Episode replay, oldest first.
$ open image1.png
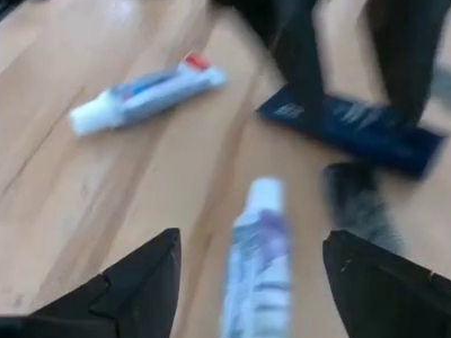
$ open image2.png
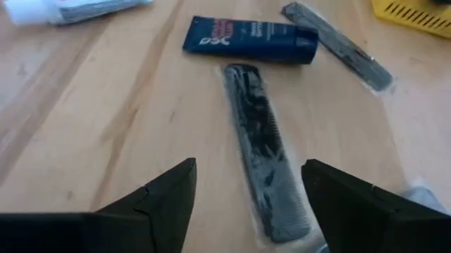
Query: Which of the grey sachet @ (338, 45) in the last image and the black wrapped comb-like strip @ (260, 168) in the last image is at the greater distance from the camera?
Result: The grey sachet, by depth.
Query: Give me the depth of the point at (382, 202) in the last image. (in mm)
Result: Around 64 millimetres.
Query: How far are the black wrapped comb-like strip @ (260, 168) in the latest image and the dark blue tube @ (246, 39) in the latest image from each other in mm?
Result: My estimate is 98 millimetres.
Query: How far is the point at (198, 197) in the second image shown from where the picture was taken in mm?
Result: Roughly 127 millimetres.
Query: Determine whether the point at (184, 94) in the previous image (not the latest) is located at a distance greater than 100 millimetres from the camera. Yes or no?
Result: yes
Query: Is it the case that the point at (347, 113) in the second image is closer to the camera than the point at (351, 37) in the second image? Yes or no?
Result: yes
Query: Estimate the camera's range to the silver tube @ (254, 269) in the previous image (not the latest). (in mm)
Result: About 145 millimetres from the camera.
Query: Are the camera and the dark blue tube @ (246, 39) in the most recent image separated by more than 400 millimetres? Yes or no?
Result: no
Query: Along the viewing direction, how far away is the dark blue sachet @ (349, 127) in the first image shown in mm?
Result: Its depth is about 201 millimetres.
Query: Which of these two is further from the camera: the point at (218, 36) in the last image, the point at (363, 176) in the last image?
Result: The point at (218, 36) in the last image is further.
